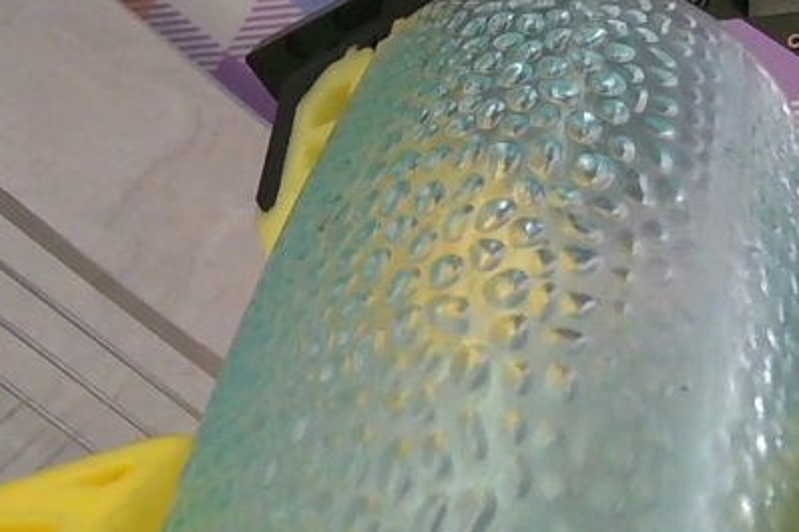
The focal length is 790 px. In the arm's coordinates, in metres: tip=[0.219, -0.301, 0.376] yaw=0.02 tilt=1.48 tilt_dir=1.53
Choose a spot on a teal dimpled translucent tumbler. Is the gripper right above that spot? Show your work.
Teal dimpled translucent tumbler: at (508, 416)
Where the gripper would land: (493, 475)
Offset right in the picture ≈ -0.015 m
Offset up in the picture ≈ -0.016 m, after correcting for the viewing angle (in raw pixels, the point is above the landing spot)
Picture right, in the arm's axes = (cos(yaw), sin(yaw)) = (cos(0.02), sin(0.02)) = (1.000, 0.020)
Picture up, in the arm's axes = (-sin(yaw), cos(yaw)) = (-0.020, 1.000)
Move = offset right × picture right + offset up × picture up = -0.015 × (1.000, 0.020) + (-0.016) × (-0.020, 1.000) = (-0.015, -0.016) m
New position = tip + move = (0.219, -0.301) + (-0.015, -0.016) = (0.204, -0.317) m
Length of the move = √((-0.015)² + (-0.016)²) = 0.022 m
Lined up (within 0.02 m)? 0.022 ≥ 0.02, so no
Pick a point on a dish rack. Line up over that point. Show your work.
Dish rack: at (9, 360)
Where the gripper would land: (493, 475)
Offset right in the picture ≈ -0.082 m
Offset up in the picture ≈ 0.254 m
Picture right, in the arm's axes = (cos(yaw), sin(yaw)) = (cos(0.02), sin(0.02)) = (1.000, 0.020)
Picture up, in the arm's axes = (-sin(yaw), cos(yaw)) = (-0.020, 1.000)
Move = offset right × picture right + offset up × picture up = -0.082 × (1.000, 0.020) + 0.254 × (-0.020, 1.000) = (-0.087, 0.252) m
New position = tip + move = (0.219, -0.301) + (-0.087, 0.252) = (0.132, -0.049) m
Length of the move = √((-0.087)² + 0.252²) = 0.267 m
Lined up before moving (within 0.02 m)? 0.267 ≥ 0.02, so no
